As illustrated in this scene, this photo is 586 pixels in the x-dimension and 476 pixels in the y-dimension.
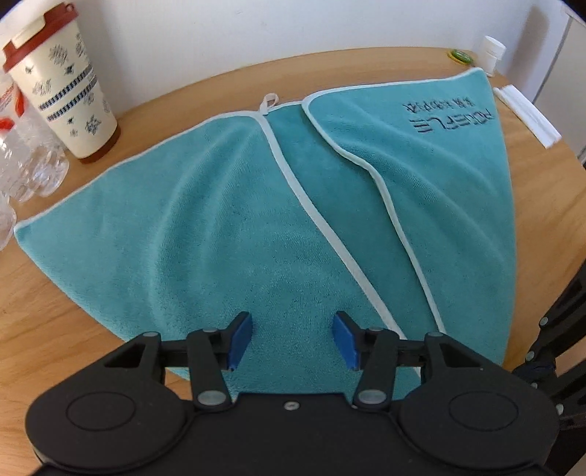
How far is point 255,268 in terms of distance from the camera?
7.17 inches

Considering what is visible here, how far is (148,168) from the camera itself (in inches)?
8.96

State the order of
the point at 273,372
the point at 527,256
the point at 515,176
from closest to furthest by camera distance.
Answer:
the point at 273,372 → the point at 527,256 → the point at 515,176

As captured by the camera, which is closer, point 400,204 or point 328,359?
point 328,359

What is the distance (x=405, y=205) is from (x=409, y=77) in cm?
23.0

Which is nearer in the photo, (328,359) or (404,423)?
(404,423)

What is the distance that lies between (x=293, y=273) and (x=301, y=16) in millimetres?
329

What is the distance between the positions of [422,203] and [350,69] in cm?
22.4

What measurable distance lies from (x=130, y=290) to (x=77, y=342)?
2.94 inches

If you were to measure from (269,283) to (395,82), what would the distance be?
0.270 metres

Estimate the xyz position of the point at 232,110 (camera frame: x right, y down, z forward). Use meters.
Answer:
(-0.066, -0.150, 0.262)

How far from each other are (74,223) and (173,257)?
0.136 meters

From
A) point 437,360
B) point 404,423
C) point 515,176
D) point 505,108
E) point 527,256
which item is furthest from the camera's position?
point 505,108

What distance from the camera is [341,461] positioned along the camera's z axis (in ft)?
0.131

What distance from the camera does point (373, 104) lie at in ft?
0.796

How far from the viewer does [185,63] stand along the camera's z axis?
0.267m

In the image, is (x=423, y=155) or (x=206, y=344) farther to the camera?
(x=423, y=155)

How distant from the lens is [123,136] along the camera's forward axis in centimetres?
26.1

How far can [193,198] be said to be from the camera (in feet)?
0.673

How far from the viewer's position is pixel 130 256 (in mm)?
190

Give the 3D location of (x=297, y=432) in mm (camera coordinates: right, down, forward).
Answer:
(1, 38, 48)

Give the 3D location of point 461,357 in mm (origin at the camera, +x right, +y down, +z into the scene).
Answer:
(56, 36, 75)

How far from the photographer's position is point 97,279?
18.3 cm
